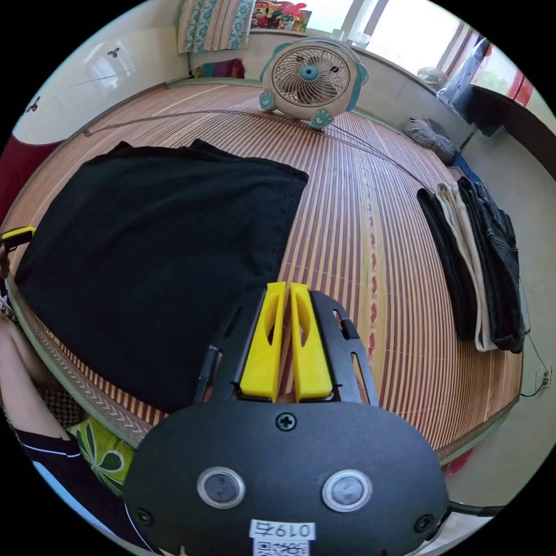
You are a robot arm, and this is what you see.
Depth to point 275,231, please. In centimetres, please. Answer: I'd say 33.4 cm.
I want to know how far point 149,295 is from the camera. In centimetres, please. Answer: About 25.4 cm from the camera.
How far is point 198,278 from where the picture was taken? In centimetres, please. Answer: About 27.7 cm from the camera.
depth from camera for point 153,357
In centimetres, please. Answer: I'd estimate 21.8 cm.
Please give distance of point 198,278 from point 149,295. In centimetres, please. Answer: The distance is about 9.4 cm.
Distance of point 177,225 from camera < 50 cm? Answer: Yes
